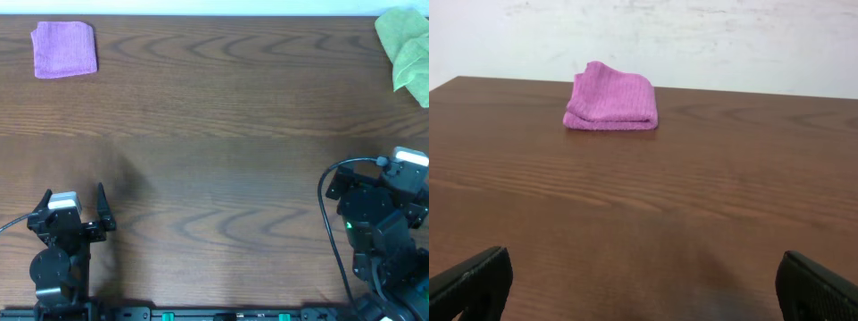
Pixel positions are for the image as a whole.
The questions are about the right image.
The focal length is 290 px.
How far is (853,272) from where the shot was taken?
10.48 inches

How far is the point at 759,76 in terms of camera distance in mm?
601

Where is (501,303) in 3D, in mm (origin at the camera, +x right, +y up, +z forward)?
(-45, -46, 91)

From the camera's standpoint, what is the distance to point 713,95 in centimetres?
58.0

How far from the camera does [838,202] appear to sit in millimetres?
338

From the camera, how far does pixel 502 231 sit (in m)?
0.305

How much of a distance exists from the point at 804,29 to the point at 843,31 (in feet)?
0.226

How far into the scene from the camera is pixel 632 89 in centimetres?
50.5

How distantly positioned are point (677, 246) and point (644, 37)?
45.9 centimetres

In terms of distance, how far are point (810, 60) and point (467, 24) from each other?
73.6 centimetres

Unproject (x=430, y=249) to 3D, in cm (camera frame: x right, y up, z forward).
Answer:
(-21.4, -8.9, 28.8)

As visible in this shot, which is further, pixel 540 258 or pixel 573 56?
pixel 573 56

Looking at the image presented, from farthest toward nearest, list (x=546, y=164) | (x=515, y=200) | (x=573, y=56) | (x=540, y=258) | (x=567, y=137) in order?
(x=573, y=56) > (x=567, y=137) > (x=546, y=164) > (x=515, y=200) > (x=540, y=258)

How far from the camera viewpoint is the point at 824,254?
281mm

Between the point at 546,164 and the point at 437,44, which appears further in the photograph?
the point at 437,44

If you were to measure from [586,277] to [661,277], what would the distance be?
2.69 inches

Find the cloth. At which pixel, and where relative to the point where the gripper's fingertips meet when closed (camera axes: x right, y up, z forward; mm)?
(611, 101), offset (-53, 135, 399)

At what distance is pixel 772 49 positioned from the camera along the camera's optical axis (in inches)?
22.40
